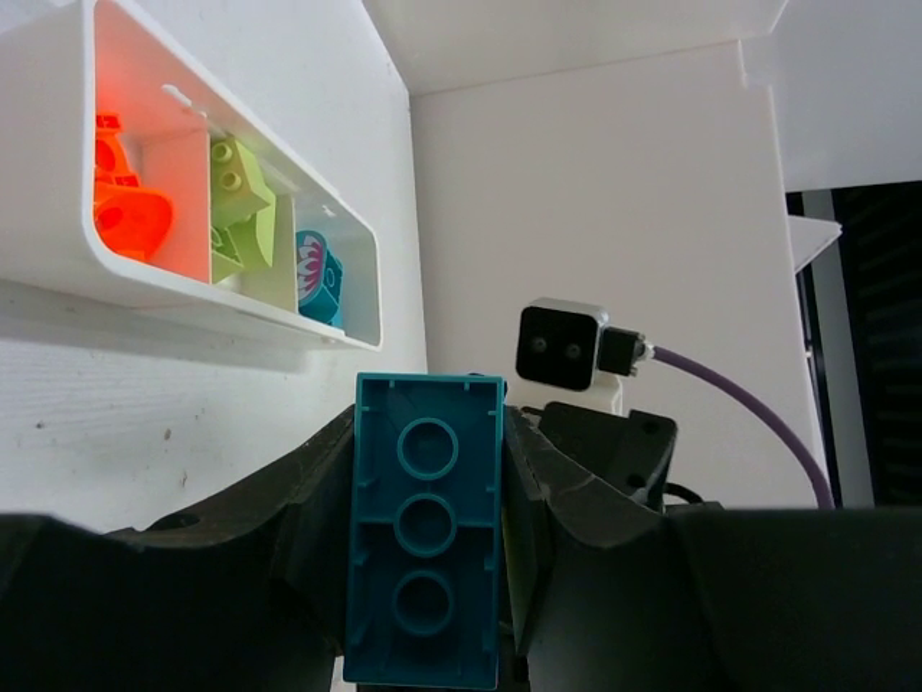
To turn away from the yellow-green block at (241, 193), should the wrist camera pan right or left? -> right
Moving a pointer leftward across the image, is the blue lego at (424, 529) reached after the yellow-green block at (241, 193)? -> no
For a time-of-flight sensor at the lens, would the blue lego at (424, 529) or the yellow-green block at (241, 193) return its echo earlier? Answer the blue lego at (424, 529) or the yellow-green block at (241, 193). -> the blue lego
